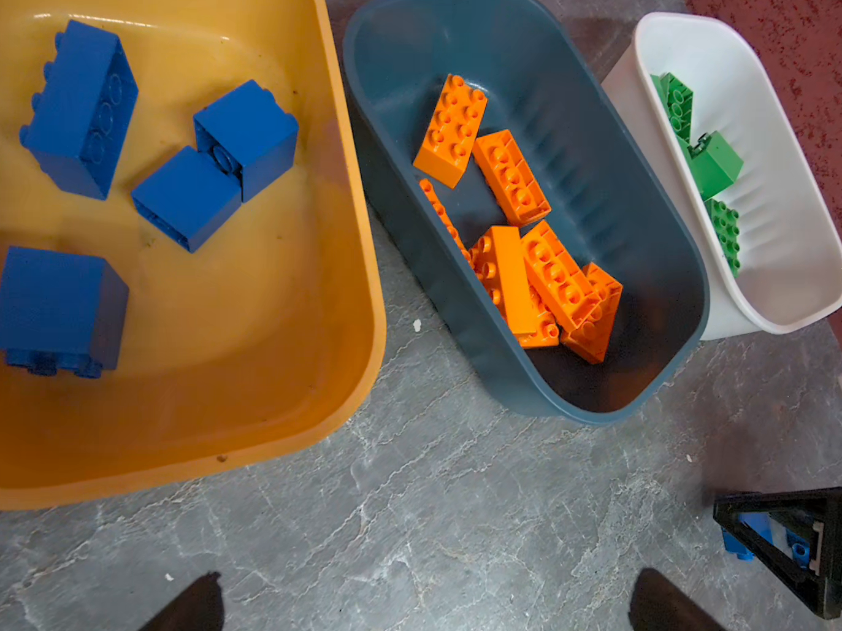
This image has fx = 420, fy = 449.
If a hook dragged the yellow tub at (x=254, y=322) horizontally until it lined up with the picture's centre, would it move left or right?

right

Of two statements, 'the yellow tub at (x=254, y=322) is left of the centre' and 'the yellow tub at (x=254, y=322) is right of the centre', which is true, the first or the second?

the first

